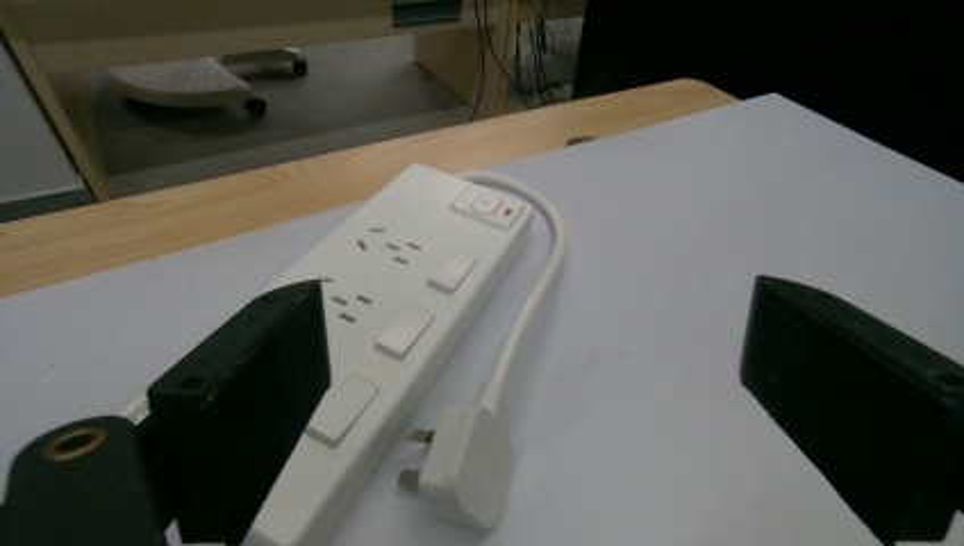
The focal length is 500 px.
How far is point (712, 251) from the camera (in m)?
0.321
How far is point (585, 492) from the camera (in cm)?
20.0
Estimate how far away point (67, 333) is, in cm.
22.9
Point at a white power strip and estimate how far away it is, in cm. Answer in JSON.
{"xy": [410, 265], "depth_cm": 24.7}
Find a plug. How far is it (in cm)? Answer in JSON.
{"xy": [460, 481], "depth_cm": 16.4}
